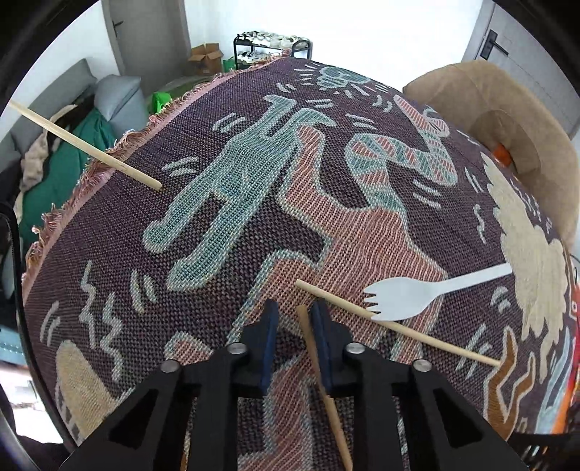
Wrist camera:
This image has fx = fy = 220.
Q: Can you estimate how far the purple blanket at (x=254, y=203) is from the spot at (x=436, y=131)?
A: That's roughly 10.1 in.
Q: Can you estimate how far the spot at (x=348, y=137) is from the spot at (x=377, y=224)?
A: That's roughly 3.9 in.
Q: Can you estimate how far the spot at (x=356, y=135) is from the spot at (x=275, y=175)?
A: That's roughly 3.9 in.
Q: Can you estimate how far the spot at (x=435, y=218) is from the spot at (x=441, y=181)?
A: That's roughly 2.1 in.
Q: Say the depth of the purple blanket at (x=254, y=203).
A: The depth is 6.1 in.
